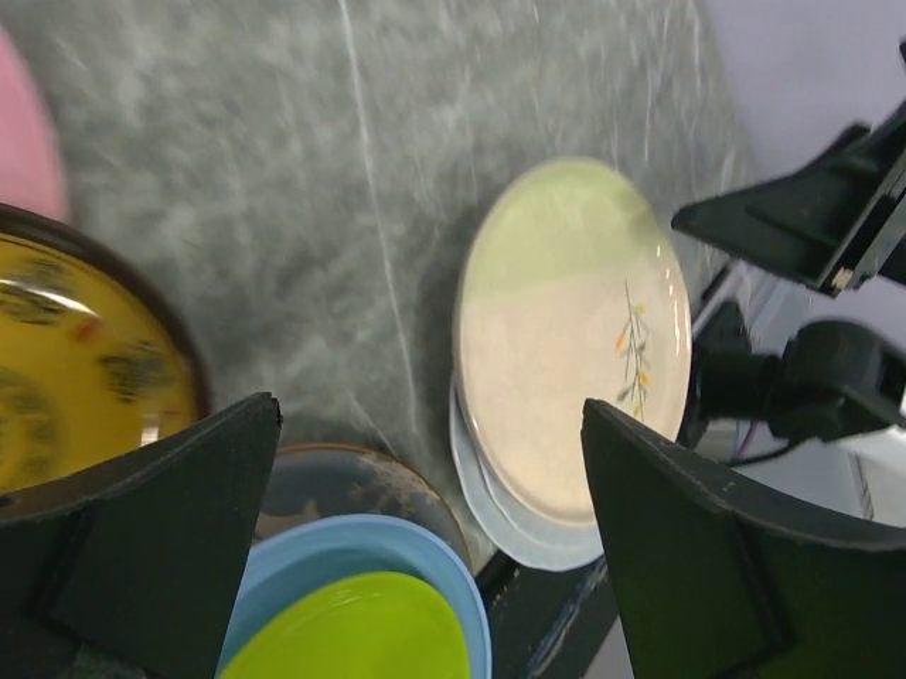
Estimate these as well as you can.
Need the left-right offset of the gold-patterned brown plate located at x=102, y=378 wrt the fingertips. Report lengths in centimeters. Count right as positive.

-11.9

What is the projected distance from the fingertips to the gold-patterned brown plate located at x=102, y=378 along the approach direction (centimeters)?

3.2

